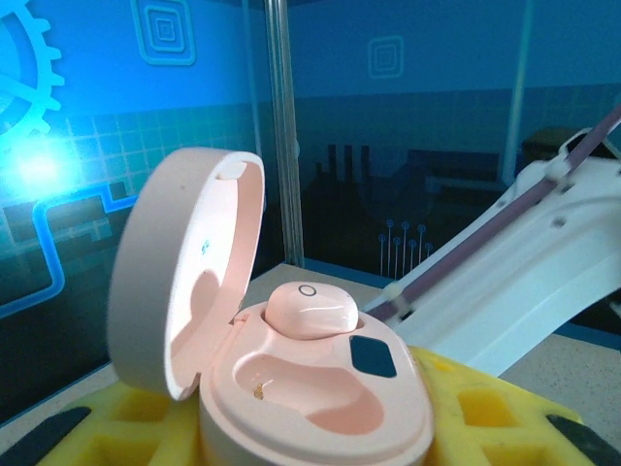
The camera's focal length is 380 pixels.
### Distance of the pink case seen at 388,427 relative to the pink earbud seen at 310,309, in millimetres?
The straight-line distance between the pink earbud seen at 310,309 and the pink case seen at 388,427 is 31 millimetres.

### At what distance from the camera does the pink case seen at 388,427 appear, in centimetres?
Looking through the camera, the pink case seen at 388,427 is about 5.3 centimetres away.

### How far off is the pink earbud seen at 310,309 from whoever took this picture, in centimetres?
The pink earbud seen at 310,309 sits 8.0 centimetres from the camera.

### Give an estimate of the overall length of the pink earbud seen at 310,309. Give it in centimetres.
Measured along its longest side, the pink earbud seen at 310,309 is about 2.1 centimetres.

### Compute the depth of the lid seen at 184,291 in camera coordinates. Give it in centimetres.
Seen from the camera, the lid seen at 184,291 lies at a depth of 7.2 centimetres.

